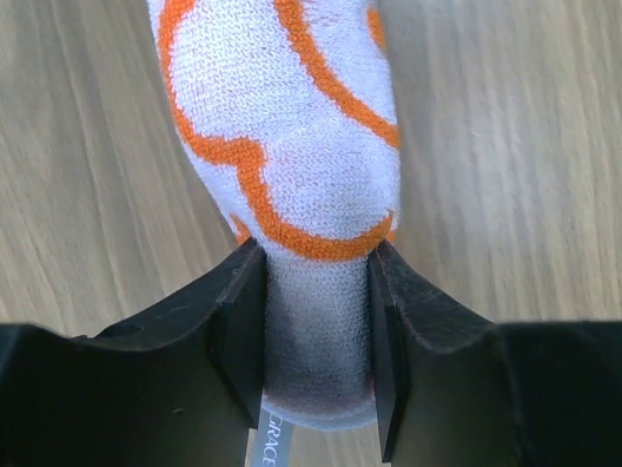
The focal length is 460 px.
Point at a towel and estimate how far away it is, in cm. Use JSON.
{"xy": [268, 25], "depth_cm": 11.0}
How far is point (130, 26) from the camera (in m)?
0.160
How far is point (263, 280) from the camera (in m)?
0.120
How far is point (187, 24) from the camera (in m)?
0.110
